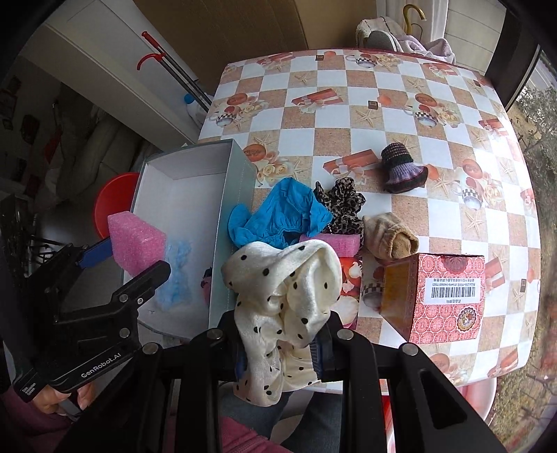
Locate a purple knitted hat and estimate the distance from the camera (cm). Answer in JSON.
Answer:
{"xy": [399, 169], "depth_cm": 26.6}

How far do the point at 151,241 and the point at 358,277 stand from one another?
0.708ft

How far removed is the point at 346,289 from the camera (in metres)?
0.24

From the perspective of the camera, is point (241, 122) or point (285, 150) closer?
point (285, 150)

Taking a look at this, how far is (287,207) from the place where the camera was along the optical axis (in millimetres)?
278

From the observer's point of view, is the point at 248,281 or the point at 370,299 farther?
the point at 370,299

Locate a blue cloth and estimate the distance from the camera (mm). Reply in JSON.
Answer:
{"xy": [278, 212], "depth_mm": 279}

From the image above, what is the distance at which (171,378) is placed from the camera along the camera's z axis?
0.06 m

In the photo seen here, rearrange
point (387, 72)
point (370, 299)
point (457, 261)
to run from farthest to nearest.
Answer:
1. point (387, 72)
2. point (370, 299)
3. point (457, 261)

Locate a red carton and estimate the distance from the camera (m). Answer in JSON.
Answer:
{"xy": [448, 299], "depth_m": 0.132}

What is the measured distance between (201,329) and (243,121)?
0.41 metres

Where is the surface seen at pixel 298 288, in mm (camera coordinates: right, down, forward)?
(7, 21, 88)

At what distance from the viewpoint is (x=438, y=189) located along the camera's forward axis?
11.08 inches

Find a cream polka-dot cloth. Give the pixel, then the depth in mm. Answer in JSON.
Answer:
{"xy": [285, 278], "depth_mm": 92}

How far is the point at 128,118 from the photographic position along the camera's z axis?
782 mm

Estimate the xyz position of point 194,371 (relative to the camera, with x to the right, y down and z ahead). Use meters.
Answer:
(-0.028, 0.044, 0.056)

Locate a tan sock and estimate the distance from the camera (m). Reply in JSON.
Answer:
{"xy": [389, 237], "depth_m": 0.243}

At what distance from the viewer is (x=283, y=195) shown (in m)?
0.27

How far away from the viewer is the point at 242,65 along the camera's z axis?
1.443 ft

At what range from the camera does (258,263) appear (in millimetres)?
95

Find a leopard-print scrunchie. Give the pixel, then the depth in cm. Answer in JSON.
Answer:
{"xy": [343, 206], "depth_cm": 30.3}

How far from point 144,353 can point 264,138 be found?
400 millimetres

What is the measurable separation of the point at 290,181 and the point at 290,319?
0.20 metres
